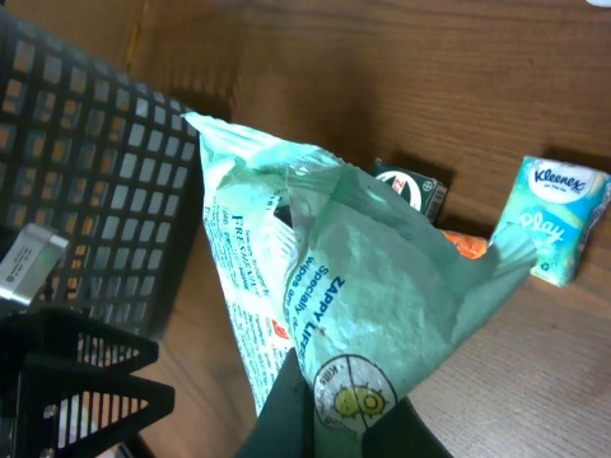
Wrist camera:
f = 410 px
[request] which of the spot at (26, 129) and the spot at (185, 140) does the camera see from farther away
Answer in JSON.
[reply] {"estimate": "spot at (185, 140)"}
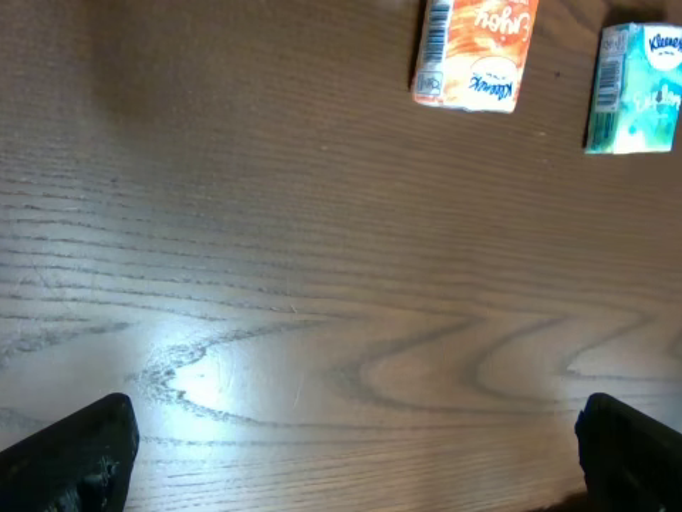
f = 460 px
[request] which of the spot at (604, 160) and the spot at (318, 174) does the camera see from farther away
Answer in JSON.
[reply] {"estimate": "spot at (604, 160)"}
